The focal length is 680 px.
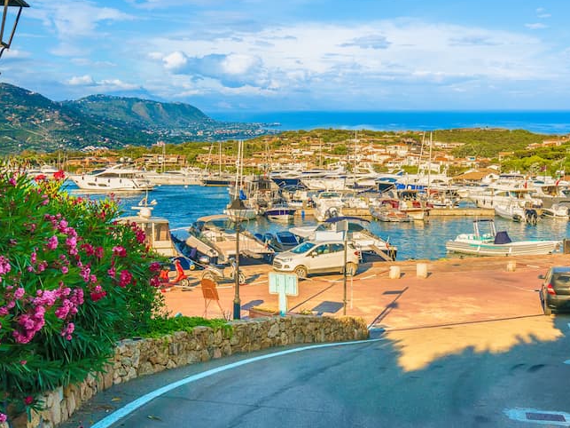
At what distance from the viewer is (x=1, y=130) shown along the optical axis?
1923 cm

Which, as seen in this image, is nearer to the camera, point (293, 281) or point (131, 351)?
point (131, 351)

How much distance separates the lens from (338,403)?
927cm

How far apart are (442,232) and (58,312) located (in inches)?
2620

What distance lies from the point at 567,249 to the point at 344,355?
126 ft

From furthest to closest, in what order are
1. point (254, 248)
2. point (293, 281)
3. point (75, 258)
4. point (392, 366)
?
point (254, 248), point (293, 281), point (392, 366), point (75, 258)

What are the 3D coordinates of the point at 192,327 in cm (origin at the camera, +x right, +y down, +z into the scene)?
(-161, 200, 1229)

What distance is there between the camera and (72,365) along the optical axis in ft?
23.4

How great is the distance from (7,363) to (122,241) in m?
4.78

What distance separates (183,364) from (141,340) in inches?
67.4

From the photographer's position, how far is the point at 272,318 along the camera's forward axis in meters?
15.4

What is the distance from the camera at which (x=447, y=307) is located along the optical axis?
22.6m

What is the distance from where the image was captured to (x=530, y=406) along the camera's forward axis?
365 inches

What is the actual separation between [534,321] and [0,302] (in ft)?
56.8

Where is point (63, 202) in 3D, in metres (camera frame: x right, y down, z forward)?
(-3.00, -0.15, 9.60)

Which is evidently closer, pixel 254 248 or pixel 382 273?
pixel 382 273

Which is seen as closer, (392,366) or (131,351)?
(131,351)

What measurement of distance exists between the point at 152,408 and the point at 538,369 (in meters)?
7.32

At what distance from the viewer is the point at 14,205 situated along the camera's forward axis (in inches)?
269

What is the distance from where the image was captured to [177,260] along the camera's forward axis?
38110mm

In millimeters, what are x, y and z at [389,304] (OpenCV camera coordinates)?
(3675, 3149, 23644)

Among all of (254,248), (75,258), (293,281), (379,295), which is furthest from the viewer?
(254,248)

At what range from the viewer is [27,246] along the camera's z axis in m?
6.42
